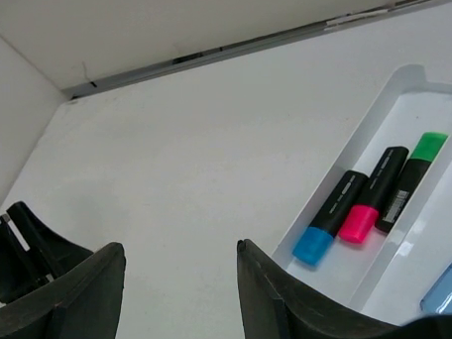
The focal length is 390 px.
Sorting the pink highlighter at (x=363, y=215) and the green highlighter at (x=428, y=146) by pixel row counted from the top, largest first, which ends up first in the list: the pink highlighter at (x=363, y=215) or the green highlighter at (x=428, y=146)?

The pink highlighter

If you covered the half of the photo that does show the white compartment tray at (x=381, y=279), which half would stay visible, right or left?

Left

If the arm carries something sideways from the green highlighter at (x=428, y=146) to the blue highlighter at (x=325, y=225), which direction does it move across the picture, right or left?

Left

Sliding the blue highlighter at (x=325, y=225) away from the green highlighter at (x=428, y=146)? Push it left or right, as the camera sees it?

Left

